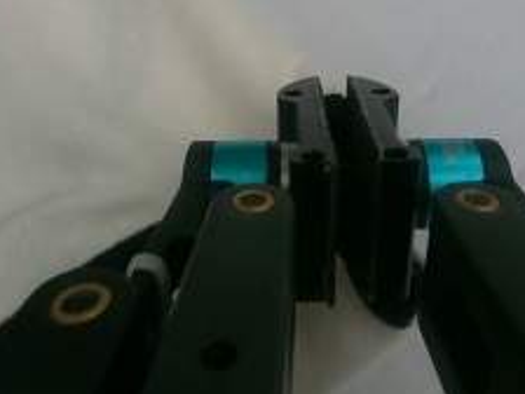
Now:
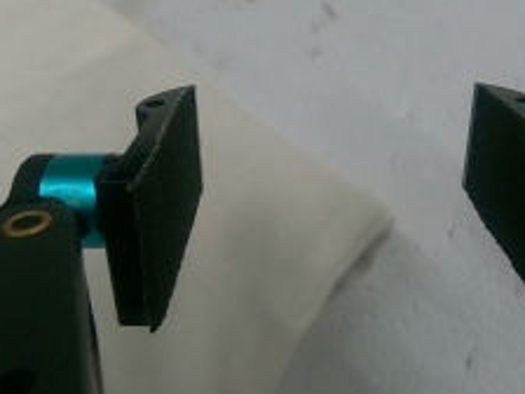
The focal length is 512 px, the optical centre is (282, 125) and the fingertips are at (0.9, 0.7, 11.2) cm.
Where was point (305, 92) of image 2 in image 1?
[301, 38]
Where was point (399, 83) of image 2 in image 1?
[424, 45]
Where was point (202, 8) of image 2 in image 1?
out of view
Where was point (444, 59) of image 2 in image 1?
[487, 22]
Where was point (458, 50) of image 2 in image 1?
[509, 12]
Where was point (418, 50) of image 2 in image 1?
[457, 3]
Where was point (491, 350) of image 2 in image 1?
out of view
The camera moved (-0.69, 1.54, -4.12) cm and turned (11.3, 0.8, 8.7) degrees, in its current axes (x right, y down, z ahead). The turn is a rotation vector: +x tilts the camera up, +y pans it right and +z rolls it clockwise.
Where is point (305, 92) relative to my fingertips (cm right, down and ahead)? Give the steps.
Match in image 1: (301, 38)
Lens distortion: small
Without the rotation = (301, 38) rotated by (-11.3, -0.8, -8.7) degrees = (288, 138)
Shift in y = 138 - 92 = 46 px
Pixels from centre = 138 - 125 = 13 px
Depth = (focal length * move down - pixels from centre * move ahead) / shift = (512 * 1.54 - 13 * (-4.12)) / 46 = (788.48 - (-53.56)) / 46 = 842.04 / 46 = 18.3 cm
Right of the camera = (x - centre x) * depth / focal length = (305 - 282) * 18.3 / 512 = 0.8 cm
Down from the camera = (y - centre y) * depth / focal length = (92 - 125) * 18.3 / 512 = -1.2 cm
Offset = (right, down, depth) - fingertips = (0.8, -1.2, 18.3) - (0.9, 0.7, 11.2) = (-0.1, -1.9, 7.1) cm
Between the fingers? no
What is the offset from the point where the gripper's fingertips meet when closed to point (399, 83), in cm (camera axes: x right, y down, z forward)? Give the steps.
Match in image 1: (424, 45)
Lens distortion: small
Without the rotation = (424, 45) rotated by (-11.3, -0.8, -8.7) degrees = (408, 127)
Shift in y = 127 - 83 = 44 px
Pixels from centre = 127 - 125 = 2 px
Depth = (focal length * move down - pixels from centre * move ahead) / shift = (512 * 1.54 - 2 * (-4.12)) / 44 = (788.48 - (-8.24)) / 44 = 796.72 / 44 = 18.1 cm
Right of the camera = (x - centre x) * depth / focal length = (399 - 282) * 18.1 / 512 = 4.1 cm
Down from the camera = (y - centre y) * depth / focal length = (83 - 125) * 18.1 / 512 = -1.5 cm
Offset = (right, down, depth) - fingertips = (4.1, -1.5, 18.1) - (0.9, 0.7, 11.2) = (3.2, -2.2, 6.9) cm
Between the fingers? no
